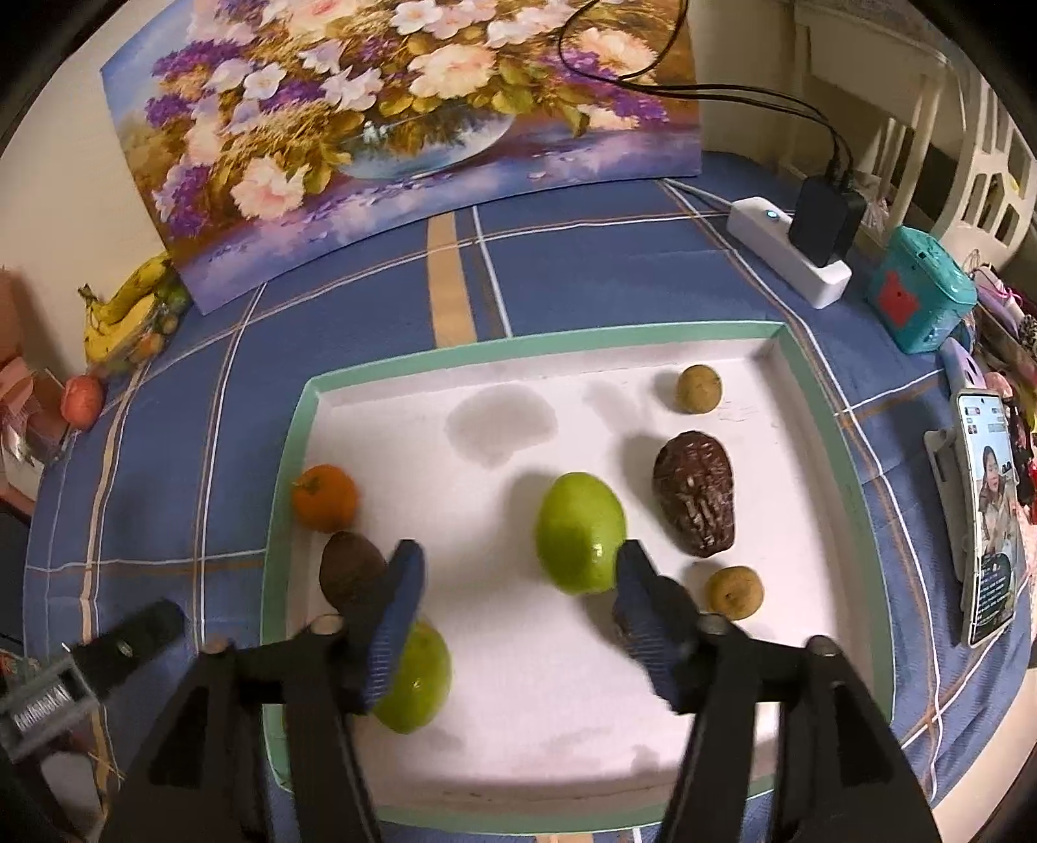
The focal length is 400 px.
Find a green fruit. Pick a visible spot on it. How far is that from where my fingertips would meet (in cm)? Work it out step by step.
Where the fingertips would meet: pixel (520, 555), depth ≈ 12.9 cm
Green fruit: pixel (581, 525), depth ≈ 14.7 cm
Ahead = object depth − fingertip depth = 14.7 − 12.9 = 1.8 cm
Right of the fingertips ≈ 2.3 cm
Down from the fingertips ≈ -0.6 cm
Distance = √(ahead² + right² + down²) = √(1.8² + 2.3² + (-0.6)²) = 3.0 cm
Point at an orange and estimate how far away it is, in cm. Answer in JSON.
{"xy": [325, 498], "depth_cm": 17.8}
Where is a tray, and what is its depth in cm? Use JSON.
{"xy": [552, 733], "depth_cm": 14.0}
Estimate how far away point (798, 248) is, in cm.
22.2
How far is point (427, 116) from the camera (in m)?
0.258
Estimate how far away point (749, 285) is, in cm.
24.4
